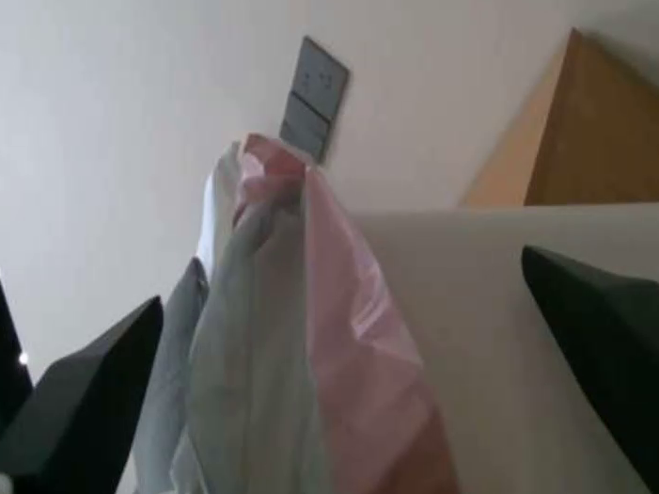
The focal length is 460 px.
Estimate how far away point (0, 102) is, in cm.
144.3
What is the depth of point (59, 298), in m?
1.737
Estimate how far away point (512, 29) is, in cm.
58.1
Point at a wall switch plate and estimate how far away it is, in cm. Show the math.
Position in the image: (321, 78)
Edges: (302, 99), (335, 58)
Size in the image = sqrt((335 - 302)^2 + (99 - 58)^2) = 53 px
Physical size ≈ 8.9 cm
Distance from the camera = focal length * physical size / size in the image = 460 * 8.9 / 53 = 77.2 cm
